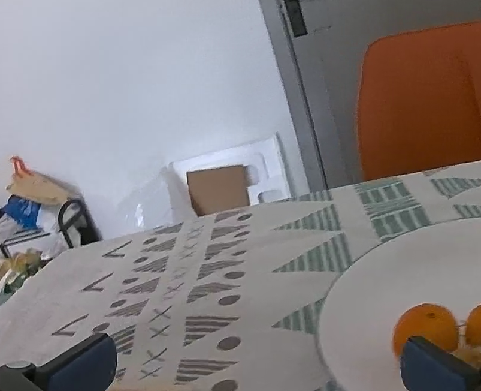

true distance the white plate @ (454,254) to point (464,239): 0.016m.
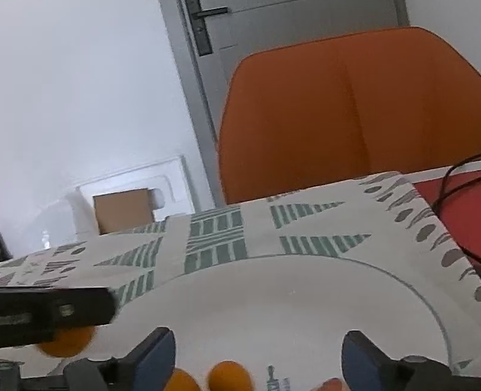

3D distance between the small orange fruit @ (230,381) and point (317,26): 1.571m.
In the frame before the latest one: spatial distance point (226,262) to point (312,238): 0.091m.
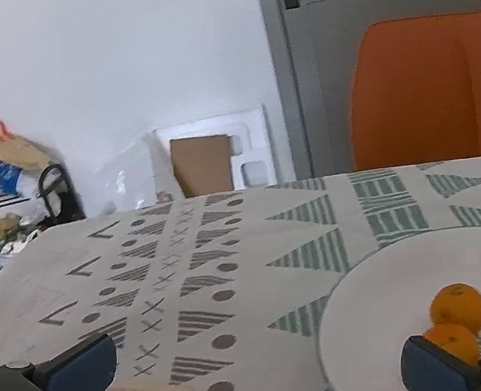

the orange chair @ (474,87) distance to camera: 0.717m.
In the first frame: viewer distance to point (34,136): 1.929m.
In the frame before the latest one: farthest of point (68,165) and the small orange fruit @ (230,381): Point (68,165).
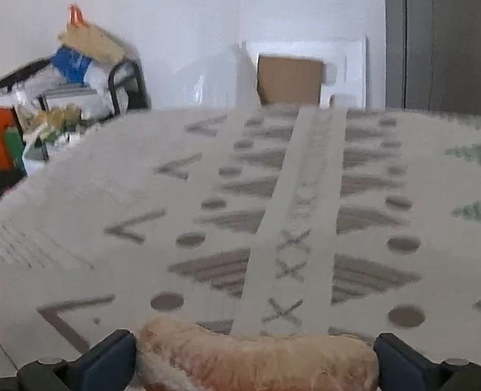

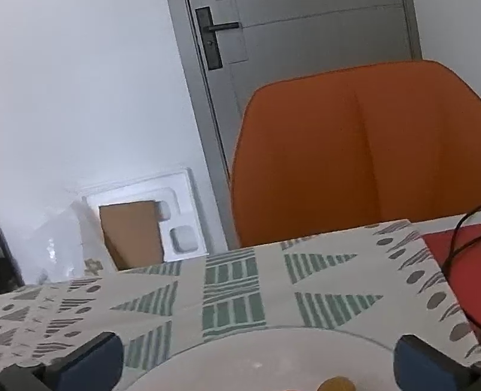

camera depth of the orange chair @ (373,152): 0.744m.
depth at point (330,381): 0.251m.
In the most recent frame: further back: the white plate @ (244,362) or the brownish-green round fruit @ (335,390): The white plate.
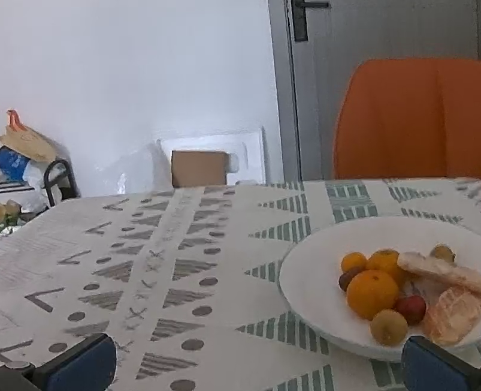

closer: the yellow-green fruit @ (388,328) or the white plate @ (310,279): The yellow-green fruit.
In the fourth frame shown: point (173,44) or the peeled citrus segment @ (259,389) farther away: Point (173,44).
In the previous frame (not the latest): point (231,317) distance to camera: 0.389m.
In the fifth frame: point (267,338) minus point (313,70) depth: -1.314m.
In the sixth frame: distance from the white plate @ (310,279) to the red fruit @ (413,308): 0.097m.
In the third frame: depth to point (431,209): 0.420m.
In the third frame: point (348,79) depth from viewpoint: 1.650m.
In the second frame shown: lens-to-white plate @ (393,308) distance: 0.220m.
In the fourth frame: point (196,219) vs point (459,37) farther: Point (459,37).
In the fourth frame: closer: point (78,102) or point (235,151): Point (235,151).
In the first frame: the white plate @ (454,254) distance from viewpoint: 0.307m.
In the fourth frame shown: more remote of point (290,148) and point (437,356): Point (290,148).
